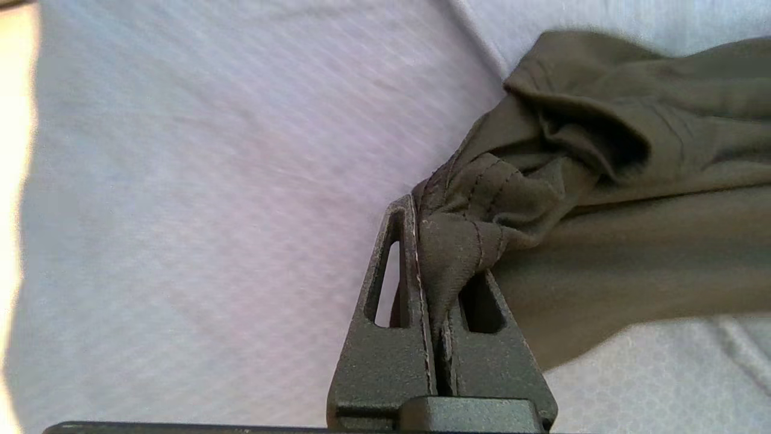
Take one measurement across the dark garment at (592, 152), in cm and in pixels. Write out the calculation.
Actual size ≈ 13.4 cm
Opposite edges: (592, 33), (592, 345)
Size in the image = 345 - 33 = 312 px
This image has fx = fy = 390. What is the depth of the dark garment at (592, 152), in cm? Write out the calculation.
Distance from the camera = focal length · actual size / size in the image = 390 · 13.4 / 312 = 16.8 cm
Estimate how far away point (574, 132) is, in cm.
15.0
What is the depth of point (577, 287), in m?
0.155
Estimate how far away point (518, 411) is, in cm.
6.4
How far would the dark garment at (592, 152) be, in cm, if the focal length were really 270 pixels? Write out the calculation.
Distance from the camera = focal length · actual size / size in the image = 270 · 13.4 / 312 = 11.6 cm
